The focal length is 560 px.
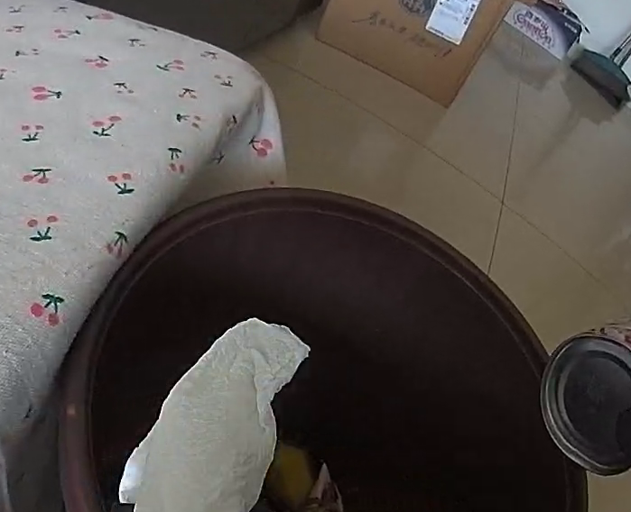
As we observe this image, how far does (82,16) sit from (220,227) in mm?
176

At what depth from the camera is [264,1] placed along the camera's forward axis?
2.848 feet

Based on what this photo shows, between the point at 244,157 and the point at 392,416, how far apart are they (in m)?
0.205

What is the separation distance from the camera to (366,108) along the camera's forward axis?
990mm

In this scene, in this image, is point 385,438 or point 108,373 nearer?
point 108,373

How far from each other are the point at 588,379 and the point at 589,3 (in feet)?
8.705

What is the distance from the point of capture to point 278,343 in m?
0.133

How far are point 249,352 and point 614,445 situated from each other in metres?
0.129

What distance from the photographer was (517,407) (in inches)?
11.88

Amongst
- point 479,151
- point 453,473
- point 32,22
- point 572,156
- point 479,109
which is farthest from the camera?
point 572,156

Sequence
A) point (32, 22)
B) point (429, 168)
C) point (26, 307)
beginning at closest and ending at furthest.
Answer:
point (26, 307), point (32, 22), point (429, 168)

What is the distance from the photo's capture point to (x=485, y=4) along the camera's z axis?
1.029 m

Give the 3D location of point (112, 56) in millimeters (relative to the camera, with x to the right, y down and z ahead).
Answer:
(-105, -116, 282)

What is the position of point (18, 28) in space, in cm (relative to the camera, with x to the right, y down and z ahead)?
(-16.5, -14.8, 28.0)

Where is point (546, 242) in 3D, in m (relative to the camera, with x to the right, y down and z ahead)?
(0.427, -0.042, 0.963)

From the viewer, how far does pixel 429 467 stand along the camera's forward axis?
0.364 m

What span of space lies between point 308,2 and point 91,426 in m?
1.115

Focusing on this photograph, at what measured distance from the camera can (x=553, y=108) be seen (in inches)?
63.29

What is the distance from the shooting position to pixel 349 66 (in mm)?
1116

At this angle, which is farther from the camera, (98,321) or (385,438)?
(385,438)

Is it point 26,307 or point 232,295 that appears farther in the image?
point 232,295

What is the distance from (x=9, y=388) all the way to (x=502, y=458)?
10.86 inches

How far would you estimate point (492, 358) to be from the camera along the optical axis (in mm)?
317
